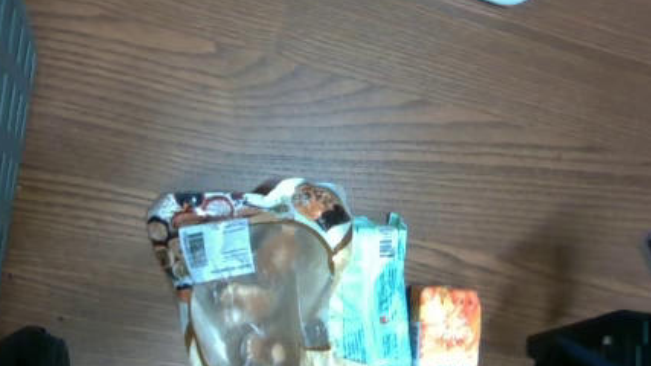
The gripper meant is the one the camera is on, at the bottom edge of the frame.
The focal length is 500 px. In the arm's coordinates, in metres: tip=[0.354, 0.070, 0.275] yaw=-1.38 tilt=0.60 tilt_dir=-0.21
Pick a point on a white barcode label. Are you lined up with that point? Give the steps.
White barcode label: pixel (214, 243)
Where the gripper would land, going straight down: (198, 264)
Offset right in the picture ≈ 0.010 m
Offset up in the picture ≈ 0.014 m
Picture right, in the arm's axes = (cos(yaw), sin(yaw)) = (cos(-1.38), sin(-1.38)) = (0.190, -0.982)
Picture up, in the arm's axes = (-sin(yaw), cos(yaw)) = (0.982, 0.190)
Move = offset right × picture right + offset up × picture up = 0.010 × (0.190, -0.982) + 0.014 × (0.982, 0.190) = (0.016, -0.007) m
Target = tip + move = (0.354, 0.070) + (0.016, -0.007) = (0.370, 0.063) m
Distance to move = √(0.016² + (-0.007)²) = 0.017 m
Lined up (within 0.02 m)? 0.017 < 0.02, so yes
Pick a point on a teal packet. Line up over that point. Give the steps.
Teal packet: pixel (366, 308)
Where the gripper would land, going straight down: (198, 264)
Offset right in the picture ≈ 0.126 m
Offset up in the picture ≈ -0.034 m
Picture right, in the arm's axes = (cos(yaw), sin(yaw)) = (cos(-1.38), sin(-1.38)) = (0.190, -0.982)
Picture up, in the arm's axes = (-sin(yaw), cos(yaw)) = (0.982, 0.190)
Move = offset right × picture right + offset up × picture up = 0.126 × (0.190, -0.982) + (-0.034) × (0.982, 0.190) = (-0.009, -0.130) m
Target = tip + move = (0.354, 0.070) + (-0.009, -0.130) = (0.345, -0.060) m
Distance to move = √((-0.009)² + (-0.130)²) = 0.130 m
Already lined up (within 0.02 m)? 0.130 ≥ 0.02, so no
